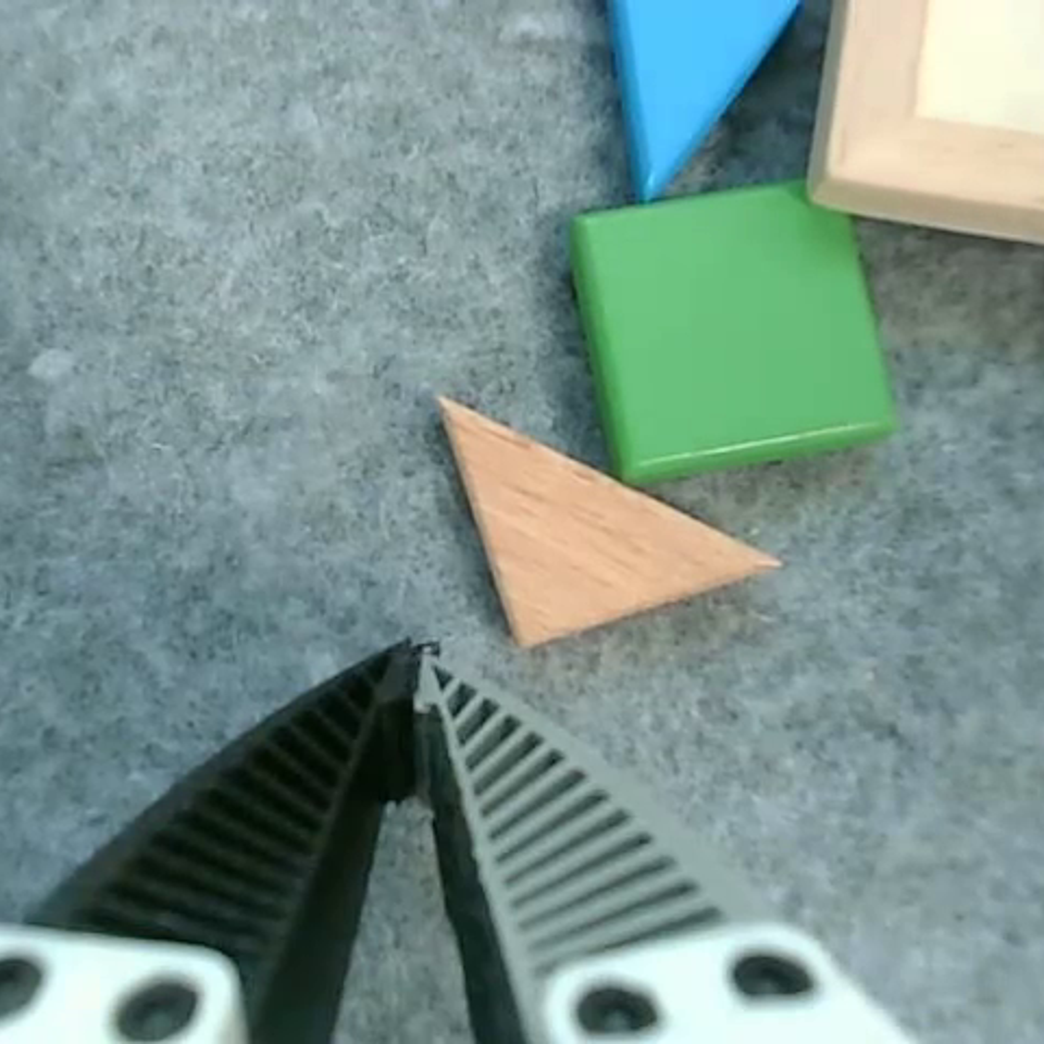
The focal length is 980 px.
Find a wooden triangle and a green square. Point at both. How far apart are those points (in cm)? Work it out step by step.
Wooden triangle: at (590, 533), depth ≈ 12.6 cm
Green square: at (731, 327), depth ≈ 12.6 cm
Gap across the image ≈ 3.2 cm
Depth gap = 12.6 − 12.6 = 0.0 cm
Distance = √(gap across the image² + depth gap²) = √(3.2² + 0.0²) = 3.2 cm
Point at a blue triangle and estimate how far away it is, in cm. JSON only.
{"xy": [688, 66], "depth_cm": 12.9}
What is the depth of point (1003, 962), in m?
0.13
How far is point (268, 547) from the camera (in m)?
0.14
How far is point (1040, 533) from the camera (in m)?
0.13
